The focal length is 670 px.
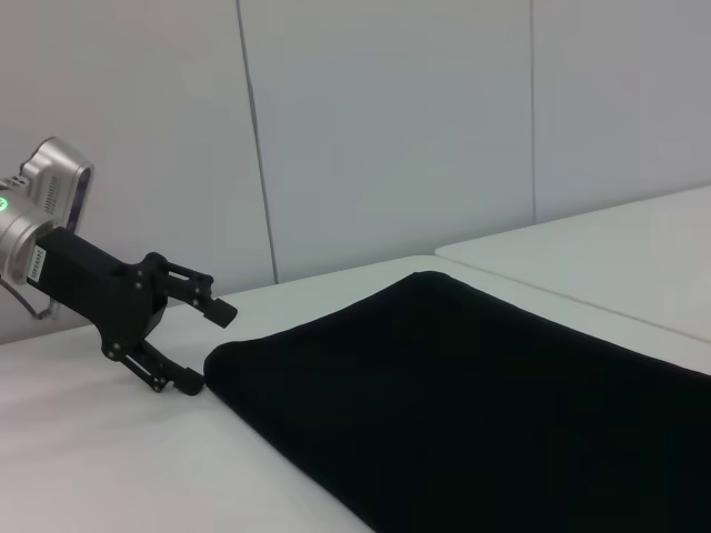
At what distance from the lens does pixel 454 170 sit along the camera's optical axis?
0.894 meters

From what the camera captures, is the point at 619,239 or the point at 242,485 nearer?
the point at 242,485

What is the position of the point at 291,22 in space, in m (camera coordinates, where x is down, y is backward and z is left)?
(-0.277, -0.765, 0.080)

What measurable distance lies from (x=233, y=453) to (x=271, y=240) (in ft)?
1.356

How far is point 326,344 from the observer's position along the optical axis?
565mm

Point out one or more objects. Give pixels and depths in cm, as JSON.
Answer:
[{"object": "shirt", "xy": [467, 401], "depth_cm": 45.0}]

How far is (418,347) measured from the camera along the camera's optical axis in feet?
1.792

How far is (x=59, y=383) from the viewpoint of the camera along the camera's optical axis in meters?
0.561

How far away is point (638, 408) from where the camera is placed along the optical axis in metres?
0.424

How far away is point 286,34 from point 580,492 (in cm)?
59.7

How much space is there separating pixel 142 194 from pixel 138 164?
0.106ft

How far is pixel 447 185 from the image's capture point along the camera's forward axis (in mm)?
894

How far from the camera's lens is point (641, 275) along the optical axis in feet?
2.245

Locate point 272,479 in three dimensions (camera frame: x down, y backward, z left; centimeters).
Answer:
(12.2, -39.0, 5.2)

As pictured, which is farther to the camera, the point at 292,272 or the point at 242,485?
the point at 292,272

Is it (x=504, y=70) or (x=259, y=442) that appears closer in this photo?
(x=259, y=442)

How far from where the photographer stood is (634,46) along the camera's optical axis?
973 millimetres

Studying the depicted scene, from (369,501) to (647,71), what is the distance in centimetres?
86.4
